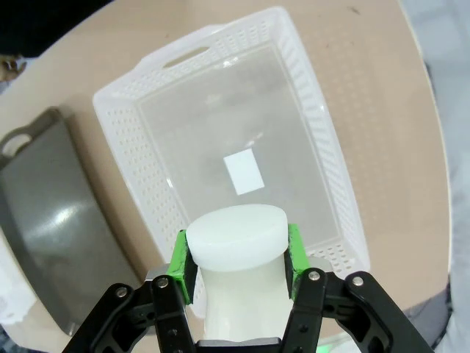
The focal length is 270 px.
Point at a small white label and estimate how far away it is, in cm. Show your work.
Position in the image: (243, 171)
Edges: (237, 153), (250, 191)
Size in pixels = √((250 - 237)² + (191 - 153)²) = 40 px
Real size ≈ 5.0 cm
Depth = focal length · real size / size in pixels = 270 · 5.0 / 40 = 33.8 cm
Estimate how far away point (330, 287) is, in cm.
9.9
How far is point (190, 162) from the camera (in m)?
0.326
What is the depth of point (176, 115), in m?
0.313
